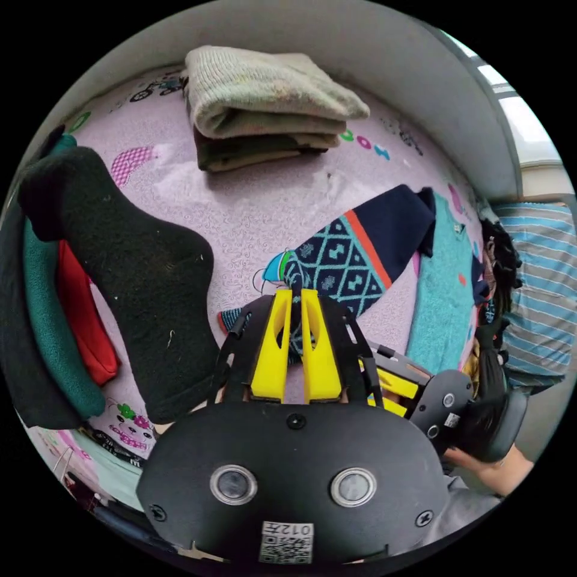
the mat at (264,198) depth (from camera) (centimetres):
22
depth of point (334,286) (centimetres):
26
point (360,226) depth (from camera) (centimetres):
27
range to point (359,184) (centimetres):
27
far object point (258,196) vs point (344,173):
point (344,173)
